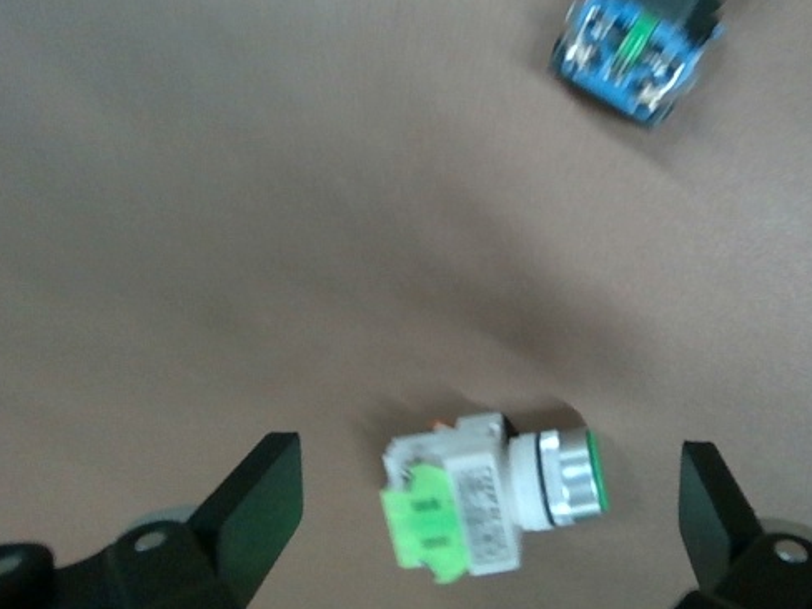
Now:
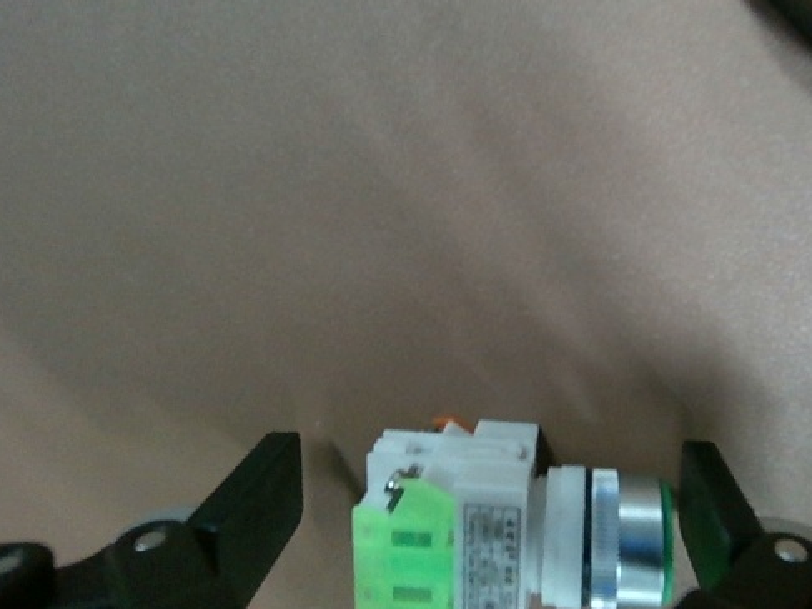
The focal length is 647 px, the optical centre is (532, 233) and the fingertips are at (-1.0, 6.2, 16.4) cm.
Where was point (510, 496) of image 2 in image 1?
[484, 461]
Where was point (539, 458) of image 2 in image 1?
[505, 434]
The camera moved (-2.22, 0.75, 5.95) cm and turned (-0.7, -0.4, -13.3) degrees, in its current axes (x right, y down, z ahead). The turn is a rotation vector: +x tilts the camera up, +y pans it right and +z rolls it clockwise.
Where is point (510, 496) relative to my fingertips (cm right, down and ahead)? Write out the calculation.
In image 1: (484, 461)
Lens distortion: small
Corrected for the turn = (484, 461) rotated by (0.7, 0.4, 13.3) degrees = (439, 436)
Shift in x = 439 − 510 = -71 px
Pixels from centre = 439 − 532 = -93 px
Depth = (focal length × move right − pixels from centre × move ahead) ÷ shift = (647 × (-2.22) − (-93) × 5.95) ÷ (-71) = (-1436.34 − (-553.35)) ÷ (-71) = -882.99 ÷ (-71) = 12.4 cm
Right of the camera = (x − centre x) × depth ÷ focal length = (510 − 532) × 12.4 ÷ 647 = -0.4 cm
Down from the camera = (y − centre y) × depth ÷ focal length = (496 − 233) × 12.4 ÷ 647 = 5.0 cm
From the fingertips = (right, down, depth) − fingertips = (-0.4, 5.0, 12.4) − (-1.0, 6.2, 16.4) = (0.6, -1.2, -4.0) cm
If I closed now, would that point be between the fingertips? maybe
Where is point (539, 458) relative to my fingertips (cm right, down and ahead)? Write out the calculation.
In image 1: (505, 434)
Lens distortion: small
Corrected for the turn = (505, 434) rotated by (0.7, 0.4, 13.3) degrees = (465, 414)
Shift in x = 465 − 539 = -74 px
Pixels from centre = 465 − 532 = -67 px
Depth = (focal length × move right − pixels from centre × move ahead) ÷ shift = (647 × (-2.22) − (-67) × 5.95) ÷ (-74) = (-1436.34 − (-398.65)) ÷ (-74) = -1037.69 ÷ (-74) = 14.0 cm
Right of the camera = (x − centre x) × depth ÷ focal length = (539 − 532) × 14.0 ÷ 647 = 0.2 cm
Down from the camera = (y − centre y) × depth ÷ focal length = (458 − 233) × 14.0 ÷ 647 = 4.9 cm
From the fingertips = (right, down, depth) − fingertips = (0.2, 4.9, 14.0) − (-1.0, 6.2, 16.4) = (1.2, -1.3, -2.4) cm
If I closed now, would that point be between the fingertips? maybe
